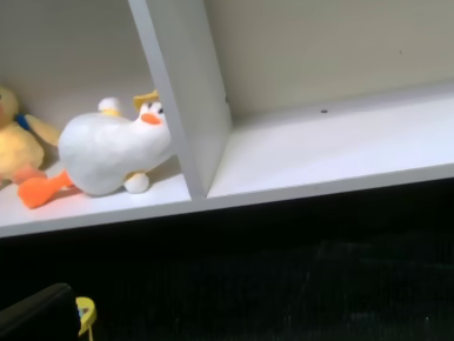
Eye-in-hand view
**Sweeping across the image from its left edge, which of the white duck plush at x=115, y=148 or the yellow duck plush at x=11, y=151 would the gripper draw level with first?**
The yellow duck plush.

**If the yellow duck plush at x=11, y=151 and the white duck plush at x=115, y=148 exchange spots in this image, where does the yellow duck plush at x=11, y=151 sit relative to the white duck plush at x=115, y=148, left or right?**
Right.

